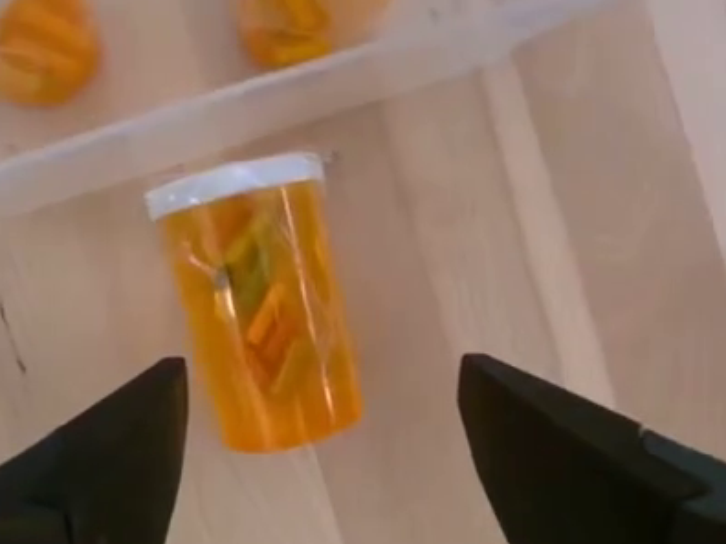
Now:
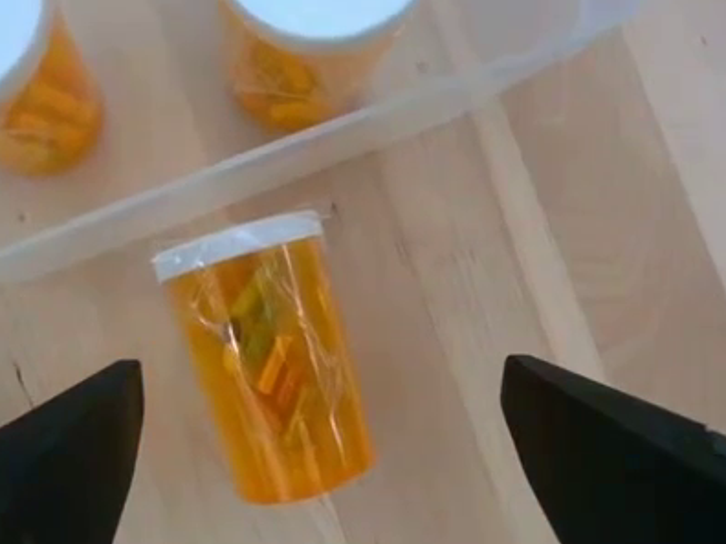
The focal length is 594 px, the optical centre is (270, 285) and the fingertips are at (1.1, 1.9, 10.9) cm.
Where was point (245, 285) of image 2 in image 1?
[241, 229]
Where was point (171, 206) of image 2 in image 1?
[168, 138]
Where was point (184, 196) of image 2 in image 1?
[181, 126]
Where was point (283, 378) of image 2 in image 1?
[274, 328]
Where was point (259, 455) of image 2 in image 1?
[246, 403]
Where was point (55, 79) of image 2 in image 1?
out of view
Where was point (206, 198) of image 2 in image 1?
[204, 131]
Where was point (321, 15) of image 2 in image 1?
out of view
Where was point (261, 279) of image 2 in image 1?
[258, 222]
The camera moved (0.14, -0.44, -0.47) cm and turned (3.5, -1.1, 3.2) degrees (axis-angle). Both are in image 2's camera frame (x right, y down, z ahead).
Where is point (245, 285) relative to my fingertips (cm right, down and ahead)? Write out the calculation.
Same point in image 1: (241, 229)
Lens distortion: small
Without the rotation = (241, 229) rotated by (-3.5, 1.1, -3.2) degrees = (250, 267)
Parallax in y = 267 - 285 = -18 px
Pixels from centre = 267 - 285 = -18 px
Depth = (focal length * move down - pixels from centre * move ahead) / parallax = (594 * (-0.44) - (-18) * (-0.47)) / (-18) = (-261.36 - 8.46) / (-18) = -269.82 / (-18) = 15.0 cm
Right of the camera = (x - centre x) * depth / focal length = (245 - 270) * 15.0 / 594 = -0.6 cm
Down from the camera = (y - centre y) * depth / focal length = (285 - 285) * 15.0 / 594 = 0.0 cm
Offset = (right, down, depth) - fingertips = (-0.6, 0.0, 15.0) - (1.1, 1.9, 10.9) = (-1.7, -1.9, 4.1) cm
Between the fingers? no
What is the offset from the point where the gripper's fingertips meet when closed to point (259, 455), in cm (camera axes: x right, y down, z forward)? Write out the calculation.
Same point in image 1: (246, 403)
Lens distortion: small
Without the rotation = (246, 403) rotated by (-3.5, 1.1, -3.2) degrees = (265, 442)
Parallax in y = 442 - 455 = -13 px
Pixels from centre = 442 - 285 = 157 px
Depth = (focal length * move down - pixels from centre * move ahead) / parallax = (594 * (-0.44) - 157 * (-0.47)) / (-13) = (-261.36 - (-73.79)) / (-13) = -187.57 / (-13) = 14.4 cm
Right of the camera = (x - centre x) * depth / focal length = (259 - 270) * 14.4 / 594 = -0.3 cm
Down from the camera = (y - centre y) * depth / focal length = (455 - 285) * 14.4 / 594 = 4.1 cm
Offset = (right, down, depth) - fingertips = (-0.3, 4.1, 14.4) - (1.1, 1.9, 10.9) = (-1.4, 2.2, 3.5) cm
Between the fingers? no
